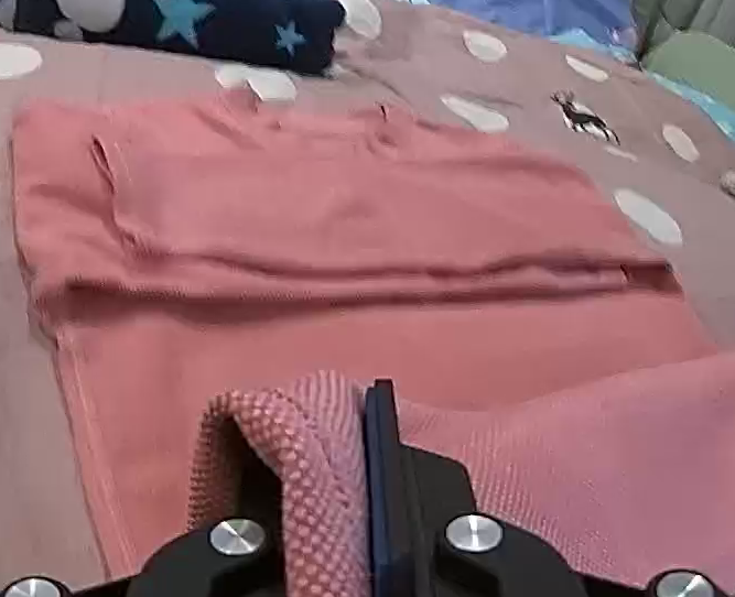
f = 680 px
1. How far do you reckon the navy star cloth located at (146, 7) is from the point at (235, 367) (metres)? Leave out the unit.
0.370
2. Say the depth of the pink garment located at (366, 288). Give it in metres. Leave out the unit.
0.340
